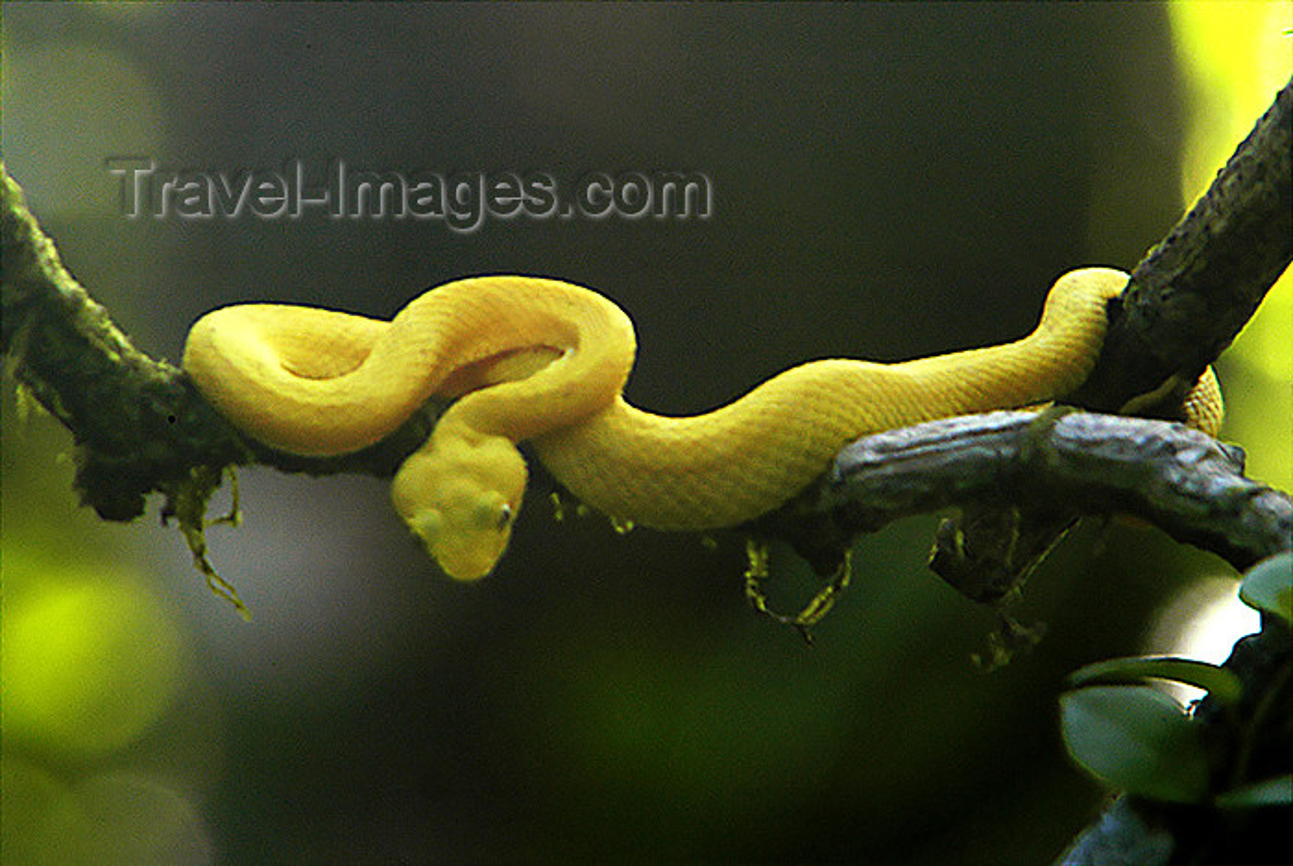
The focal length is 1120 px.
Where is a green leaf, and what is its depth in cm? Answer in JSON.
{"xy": [1162, 671], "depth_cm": 21.6}
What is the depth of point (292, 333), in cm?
30.2
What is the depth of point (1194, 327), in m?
0.299
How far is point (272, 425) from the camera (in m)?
0.272
